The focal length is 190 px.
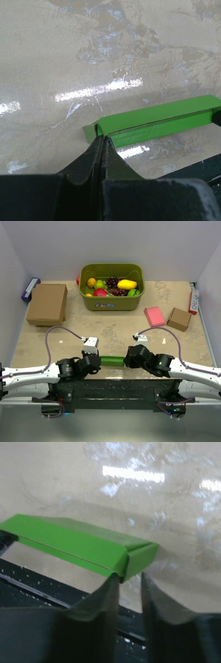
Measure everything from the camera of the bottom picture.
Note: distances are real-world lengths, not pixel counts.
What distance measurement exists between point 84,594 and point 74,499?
13.3 centimetres

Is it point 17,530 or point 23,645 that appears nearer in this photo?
point 23,645

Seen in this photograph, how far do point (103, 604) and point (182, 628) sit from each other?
57mm

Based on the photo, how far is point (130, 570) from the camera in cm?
15.5

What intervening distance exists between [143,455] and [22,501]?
0.654ft

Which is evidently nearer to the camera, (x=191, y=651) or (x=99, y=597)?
(x=191, y=651)

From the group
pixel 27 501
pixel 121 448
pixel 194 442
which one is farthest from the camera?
pixel 27 501

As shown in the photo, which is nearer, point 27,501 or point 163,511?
point 163,511

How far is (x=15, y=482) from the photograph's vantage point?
1.013 feet

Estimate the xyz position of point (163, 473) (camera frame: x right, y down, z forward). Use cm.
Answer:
(5.6, -8.4, 19.9)

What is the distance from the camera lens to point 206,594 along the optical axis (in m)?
0.194

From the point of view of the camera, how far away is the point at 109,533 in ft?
0.648

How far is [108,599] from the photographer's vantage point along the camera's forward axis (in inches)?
3.65

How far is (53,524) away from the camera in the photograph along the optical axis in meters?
0.178

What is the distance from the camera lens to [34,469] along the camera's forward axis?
286 mm

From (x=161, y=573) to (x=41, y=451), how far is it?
0.759 ft

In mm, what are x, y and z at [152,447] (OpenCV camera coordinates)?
(45, -113, 200)

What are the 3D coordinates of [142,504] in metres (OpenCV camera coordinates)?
(0.036, -0.054, 0.215)

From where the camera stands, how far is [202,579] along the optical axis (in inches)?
7.65

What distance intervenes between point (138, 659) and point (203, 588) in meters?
0.128

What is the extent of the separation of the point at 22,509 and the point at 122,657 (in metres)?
0.262

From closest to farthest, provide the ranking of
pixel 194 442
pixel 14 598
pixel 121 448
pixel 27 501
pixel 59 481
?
pixel 194 442
pixel 121 448
pixel 59 481
pixel 27 501
pixel 14 598

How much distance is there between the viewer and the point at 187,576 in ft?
0.663
